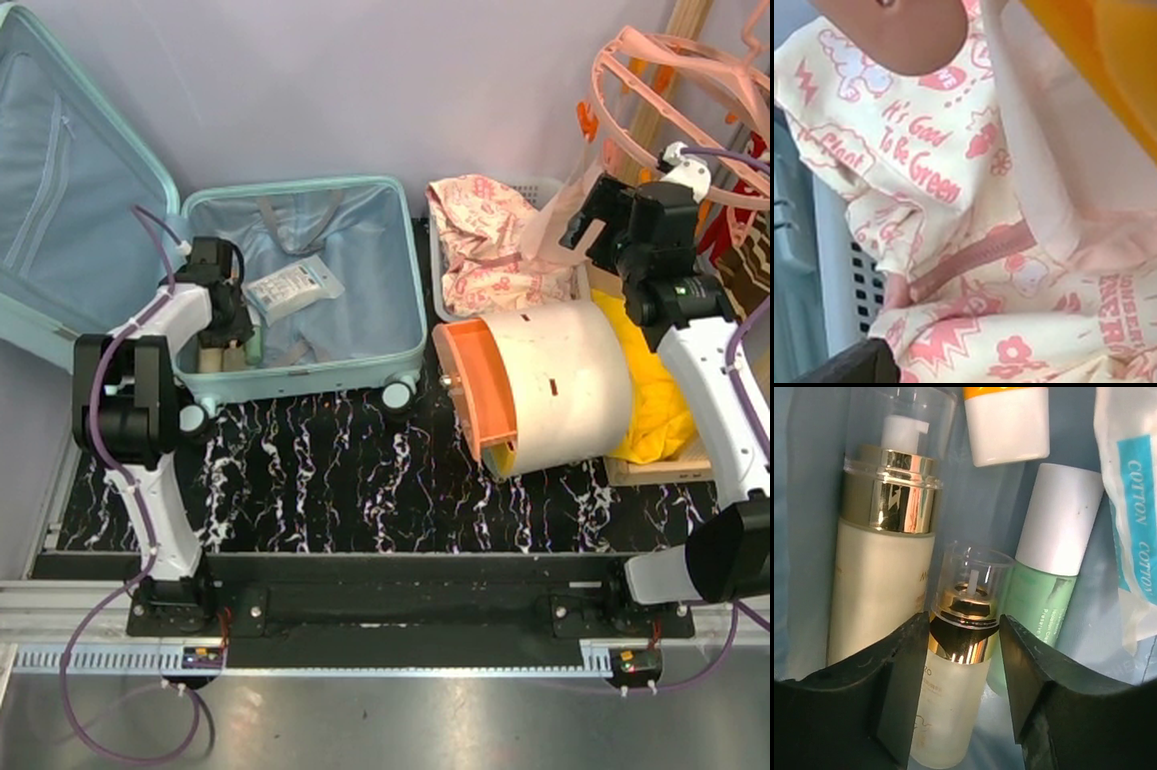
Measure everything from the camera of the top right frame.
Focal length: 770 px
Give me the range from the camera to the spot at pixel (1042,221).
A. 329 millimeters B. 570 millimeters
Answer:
A.
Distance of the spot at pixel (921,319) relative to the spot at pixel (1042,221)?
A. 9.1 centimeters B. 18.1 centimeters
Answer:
A.
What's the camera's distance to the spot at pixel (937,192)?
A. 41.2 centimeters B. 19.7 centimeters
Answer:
A.
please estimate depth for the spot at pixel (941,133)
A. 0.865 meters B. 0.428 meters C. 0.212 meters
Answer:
B.
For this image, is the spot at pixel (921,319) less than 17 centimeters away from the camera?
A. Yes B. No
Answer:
B.
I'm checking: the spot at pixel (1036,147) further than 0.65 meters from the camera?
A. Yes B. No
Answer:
B.
